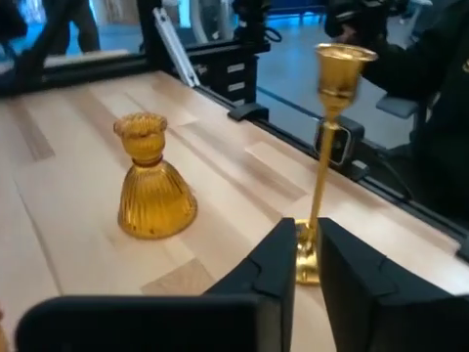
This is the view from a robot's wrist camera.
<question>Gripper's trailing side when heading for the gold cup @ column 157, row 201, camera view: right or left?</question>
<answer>Right.</answer>
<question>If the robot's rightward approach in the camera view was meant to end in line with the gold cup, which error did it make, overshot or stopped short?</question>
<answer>Overshot.</answer>
